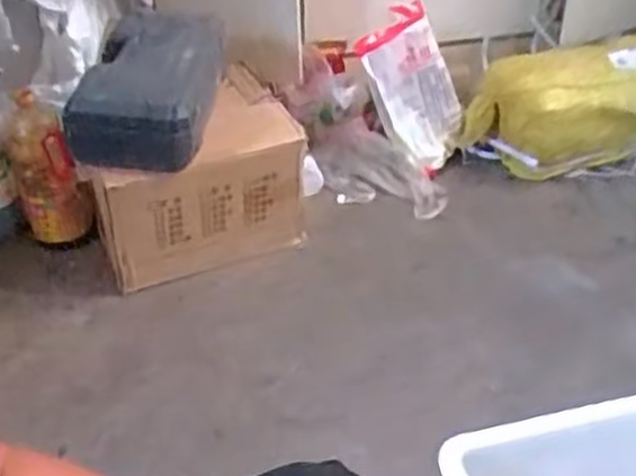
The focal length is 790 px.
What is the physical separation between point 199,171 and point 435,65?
493 millimetres

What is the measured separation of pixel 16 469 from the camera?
0.368m

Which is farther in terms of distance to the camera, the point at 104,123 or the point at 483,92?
the point at 483,92

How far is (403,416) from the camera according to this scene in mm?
1132

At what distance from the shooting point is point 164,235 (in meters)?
1.234

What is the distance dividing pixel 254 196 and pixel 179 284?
0.190 metres

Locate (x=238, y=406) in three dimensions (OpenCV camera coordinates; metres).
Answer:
(-0.121, 0.255, 1.180)

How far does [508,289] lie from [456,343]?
0.427 ft

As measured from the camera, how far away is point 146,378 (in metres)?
1.210

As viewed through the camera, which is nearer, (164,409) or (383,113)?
(164,409)

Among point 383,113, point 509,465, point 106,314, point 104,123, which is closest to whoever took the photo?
point 509,465

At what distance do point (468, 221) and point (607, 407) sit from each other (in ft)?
2.497

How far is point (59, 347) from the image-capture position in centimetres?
123.3

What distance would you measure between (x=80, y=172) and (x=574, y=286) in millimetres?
804

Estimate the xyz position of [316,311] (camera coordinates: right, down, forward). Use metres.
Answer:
(-0.003, 0.120, 1.292)

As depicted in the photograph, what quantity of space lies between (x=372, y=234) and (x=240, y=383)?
1.297ft

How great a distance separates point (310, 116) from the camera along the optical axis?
1.528 meters

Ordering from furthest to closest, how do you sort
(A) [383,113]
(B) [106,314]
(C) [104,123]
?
1. (A) [383,113]
2. (B) [106,314]
3. (C) [104,123]

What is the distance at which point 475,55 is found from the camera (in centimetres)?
171.2

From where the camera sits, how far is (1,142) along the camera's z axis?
1.263 metres

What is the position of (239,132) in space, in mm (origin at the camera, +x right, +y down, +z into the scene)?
(-124, -165, 1250)

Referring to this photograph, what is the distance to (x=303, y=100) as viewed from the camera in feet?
4.973
